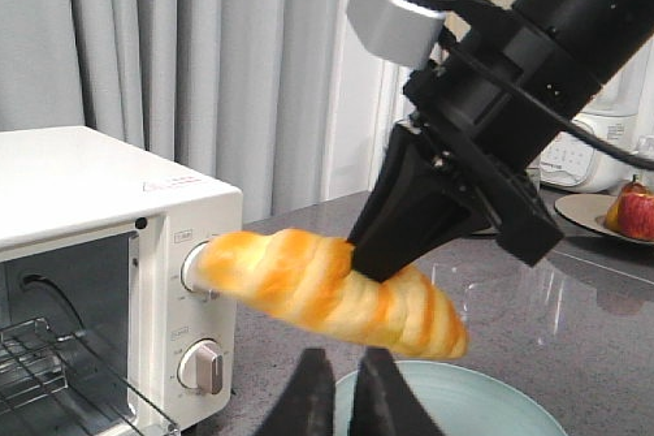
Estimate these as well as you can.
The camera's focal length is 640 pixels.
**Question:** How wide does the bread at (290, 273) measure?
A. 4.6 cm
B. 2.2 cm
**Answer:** A.

